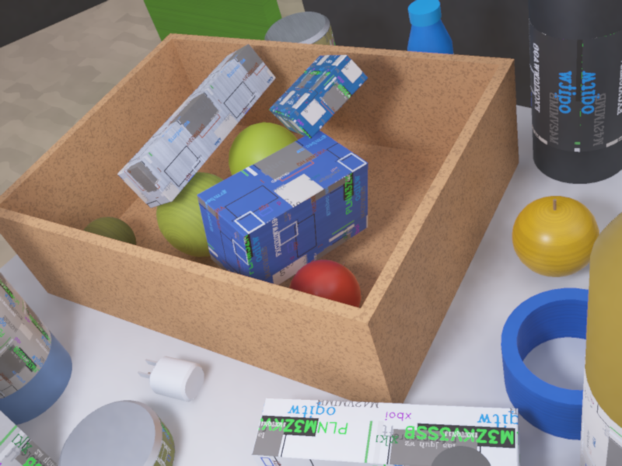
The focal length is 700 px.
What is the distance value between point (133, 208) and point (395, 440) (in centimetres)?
43.8

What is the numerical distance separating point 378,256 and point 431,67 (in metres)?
0.183

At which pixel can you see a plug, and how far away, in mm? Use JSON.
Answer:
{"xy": [175, 377], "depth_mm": 580}

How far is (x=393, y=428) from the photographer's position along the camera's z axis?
490 millimetres

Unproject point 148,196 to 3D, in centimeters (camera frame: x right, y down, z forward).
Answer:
(-14.8, -3.3, 64.1)

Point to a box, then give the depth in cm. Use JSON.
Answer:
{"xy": [197, 128], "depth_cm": 65.5}

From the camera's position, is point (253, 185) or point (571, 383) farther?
point (253, 185)

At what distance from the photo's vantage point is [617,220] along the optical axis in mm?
299

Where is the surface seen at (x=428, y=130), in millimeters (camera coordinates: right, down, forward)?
(119, -104, 713)

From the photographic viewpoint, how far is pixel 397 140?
74.4 cm

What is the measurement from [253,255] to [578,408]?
0.256m

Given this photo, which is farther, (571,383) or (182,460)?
(182,460)

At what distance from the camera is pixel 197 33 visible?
2093 mm

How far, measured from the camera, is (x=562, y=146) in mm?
634

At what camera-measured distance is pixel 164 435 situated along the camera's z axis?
0.546 meters

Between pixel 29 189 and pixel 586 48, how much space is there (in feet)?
1.689

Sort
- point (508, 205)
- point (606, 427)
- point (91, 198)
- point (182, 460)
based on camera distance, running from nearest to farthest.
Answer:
1. point (606, 427)
2. point (182, 460)
3. point (508, 205)
4. point (91, 198)

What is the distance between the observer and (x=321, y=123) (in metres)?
0.607

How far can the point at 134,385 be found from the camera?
0.620 m
